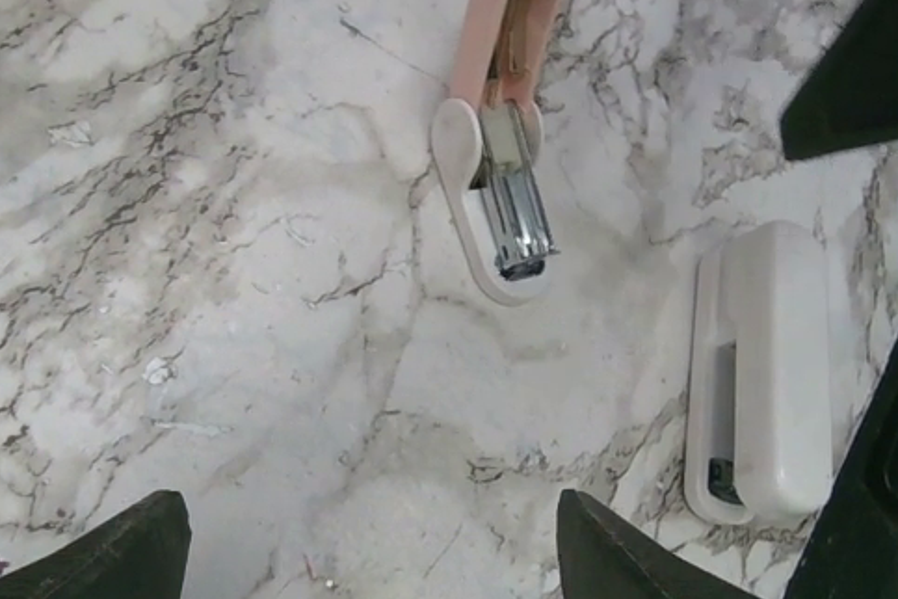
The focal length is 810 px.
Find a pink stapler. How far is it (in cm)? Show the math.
Location: (486, 133)
Edge pixels: (434, 121), (540, 128)
Size in pixels = sqrt((540 - 434)^2 + (128 - 121)^2) = 106 px
Actual size: about 3.4 cm
Depth = focal length * actual size / size in pixels = 810 * 3.4 / 106 = 26.0 cm
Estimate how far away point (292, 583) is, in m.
0.22
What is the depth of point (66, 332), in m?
0.21
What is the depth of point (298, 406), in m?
0.23
